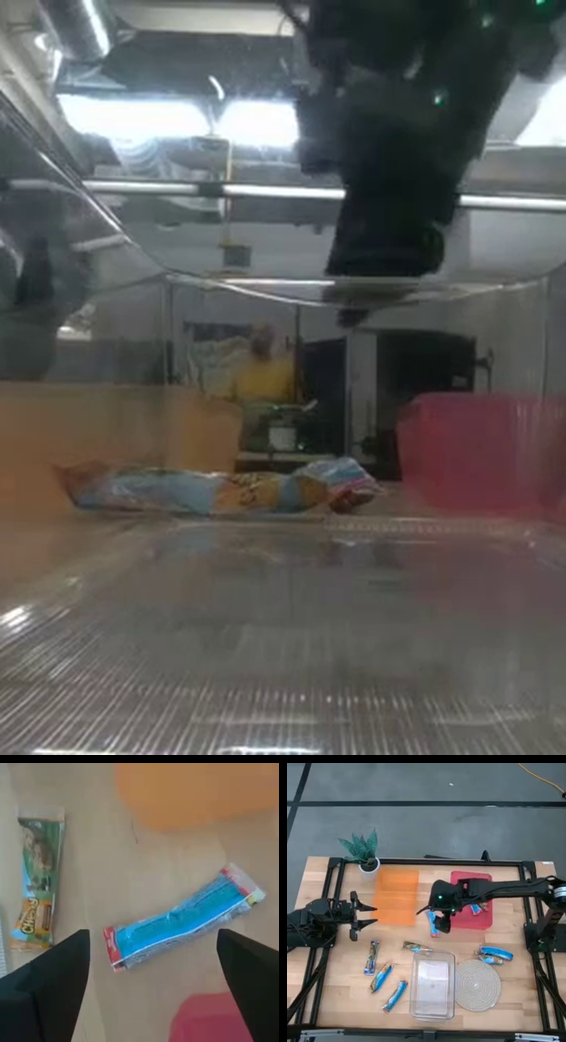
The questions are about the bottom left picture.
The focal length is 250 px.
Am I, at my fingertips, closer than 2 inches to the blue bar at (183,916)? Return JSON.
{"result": false}
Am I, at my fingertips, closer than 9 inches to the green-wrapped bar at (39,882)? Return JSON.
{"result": true}
